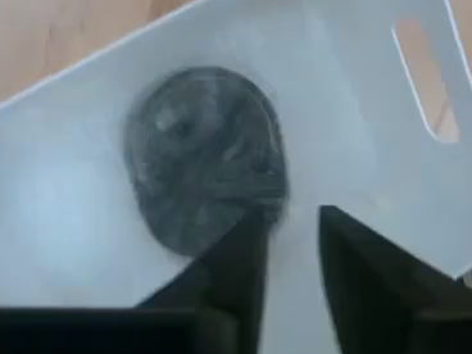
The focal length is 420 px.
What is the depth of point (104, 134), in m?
0.197
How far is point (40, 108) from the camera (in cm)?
18.7
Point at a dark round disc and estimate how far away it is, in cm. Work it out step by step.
Location: (205, 160)
Endpoints: (131, 181), (280, 136)
Apparent span = √((280 − 131)² + (181 − 136)²) = 156 px
Real span ≈ 8.0 cm
Distance from the camera = focal length × real span / apparent span = 420 × 8.0 / 156 = 21.5 cm
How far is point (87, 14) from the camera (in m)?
0.185
